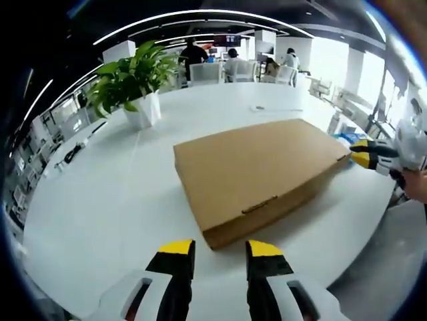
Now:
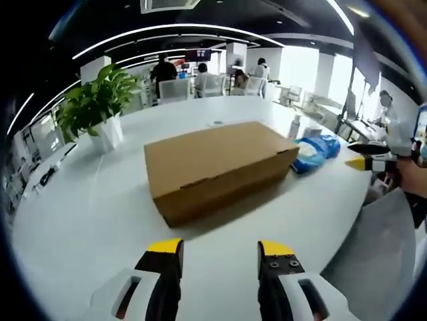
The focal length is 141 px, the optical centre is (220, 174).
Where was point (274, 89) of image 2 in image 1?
[304, 79]
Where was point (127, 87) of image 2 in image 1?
[166, 65]
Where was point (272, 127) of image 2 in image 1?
[311, 118]
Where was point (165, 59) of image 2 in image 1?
[194, 43]
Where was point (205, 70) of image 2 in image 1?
[235, 55]
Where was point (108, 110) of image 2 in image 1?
[148, 85]
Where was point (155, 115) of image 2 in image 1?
[192, 95]
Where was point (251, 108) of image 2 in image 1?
[289, 97]
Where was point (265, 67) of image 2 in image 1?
[294, 56]
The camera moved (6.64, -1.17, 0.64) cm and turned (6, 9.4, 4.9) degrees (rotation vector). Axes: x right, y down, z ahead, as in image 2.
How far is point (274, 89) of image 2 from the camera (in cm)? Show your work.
Match in image 1: (304, 79)
Lens distortion: too large to triangulate
Estimated depth: about 358.0 cm
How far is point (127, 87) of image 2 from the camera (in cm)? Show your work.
Match in image 1: (166, 65)
Lens distortion: too large to triangulate
Estimated depth: about 39.9 cm
